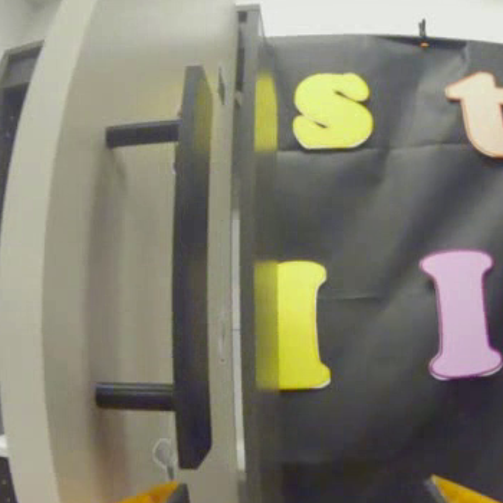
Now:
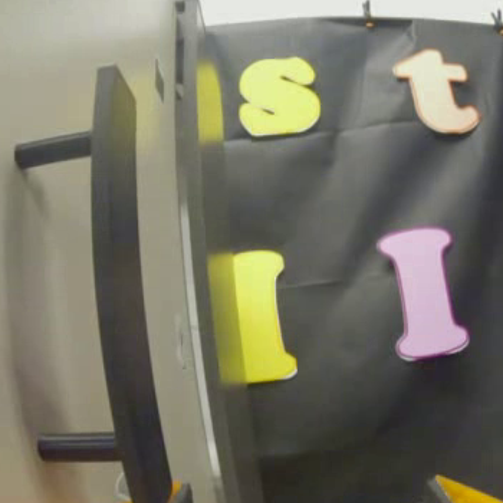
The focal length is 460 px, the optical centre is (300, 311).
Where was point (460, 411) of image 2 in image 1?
[488, 434]
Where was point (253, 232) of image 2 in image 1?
[299, 242]
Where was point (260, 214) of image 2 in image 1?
[307, 226]
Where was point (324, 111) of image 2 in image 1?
[375, 128]
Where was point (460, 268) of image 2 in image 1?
[500, 292]
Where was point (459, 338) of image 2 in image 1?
[492, 361]
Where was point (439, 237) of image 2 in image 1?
[481, 261]
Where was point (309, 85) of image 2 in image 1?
[363, 101]
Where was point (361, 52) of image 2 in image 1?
[415, 71]
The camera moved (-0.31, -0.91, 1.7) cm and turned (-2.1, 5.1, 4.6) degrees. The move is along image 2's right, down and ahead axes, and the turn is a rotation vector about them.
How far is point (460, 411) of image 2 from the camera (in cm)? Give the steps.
Match in image 1: (488, 434)
Lens distortion: too large to triangulate
Depth ≈ 90.9 cm
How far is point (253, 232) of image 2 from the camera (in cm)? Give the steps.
Match in image 1: (299, 242)
Lens distortion: too large to triangulate
Depth ≈ 94.8 cm
